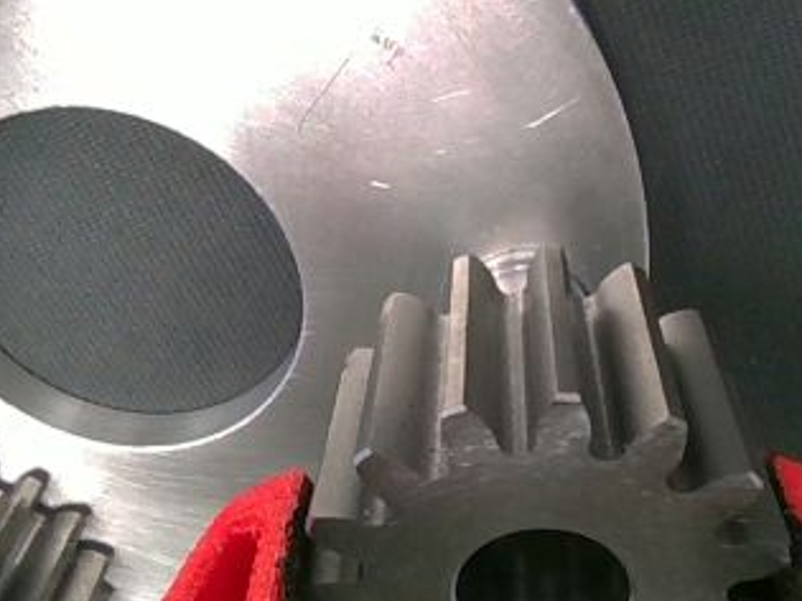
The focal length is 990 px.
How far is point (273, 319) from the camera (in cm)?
13.3
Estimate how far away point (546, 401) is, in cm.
7.7
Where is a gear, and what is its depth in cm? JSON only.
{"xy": [469, 477], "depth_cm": 7.9}
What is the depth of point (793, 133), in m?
0.118
